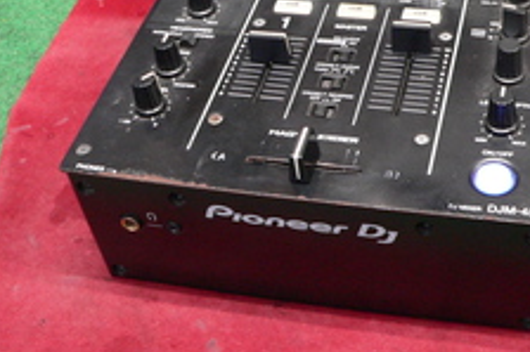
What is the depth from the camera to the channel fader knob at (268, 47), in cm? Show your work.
Edges: (246, 46), (290, 46)
Physical size across the view ≈ 2.2 cm
Size in the image = 290 − 246 = 44 px
Focal length ≈ 930 px
Distance from the camera = focal length × physical size / size in the image = 930 × 2.2 / 44 = 46.5 cm
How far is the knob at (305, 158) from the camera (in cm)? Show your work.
Edges: (312, 129), (294, 183)
Physical size across the view ≈ 2.6 cm
Size in the image = √((312 − 294)² + (183 − 129)²) = 57 px
Distance from the camera = focal length × physical size / size in the image = 930 × 2.6 / 57 = 42.4 cm
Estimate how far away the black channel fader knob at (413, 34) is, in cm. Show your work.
Edges: (390, 37), (432, 37)
Physical size across the view ≈ 2.1 cm
Size in the image = 432 − 390 = 42 px
Distance from the camera = focal length × physical size / size in the image = 930 × 2.1 / 42 = 46.5 cm
